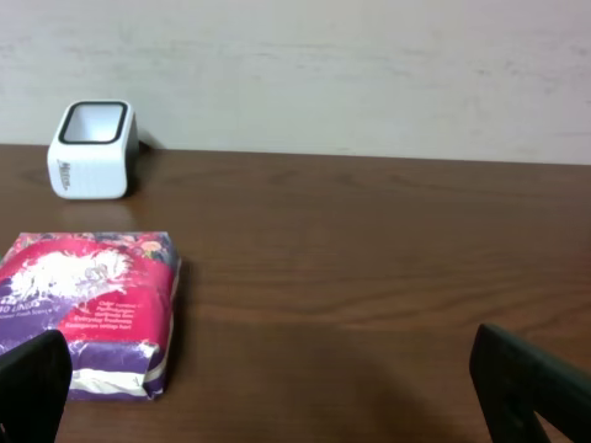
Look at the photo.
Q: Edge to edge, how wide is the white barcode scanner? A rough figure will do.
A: 88 mm
